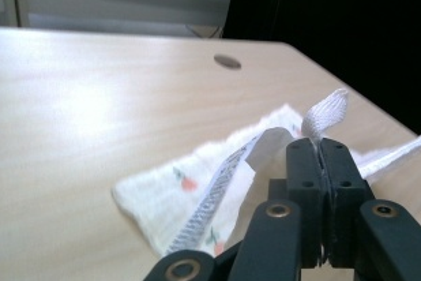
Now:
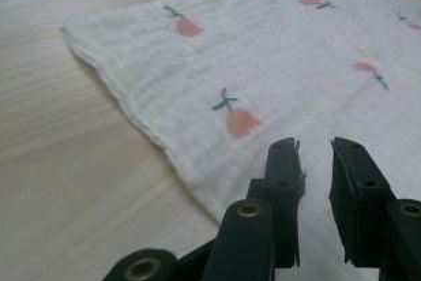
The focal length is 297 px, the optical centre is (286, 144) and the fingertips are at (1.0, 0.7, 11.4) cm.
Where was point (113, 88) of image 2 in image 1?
[146, 232]
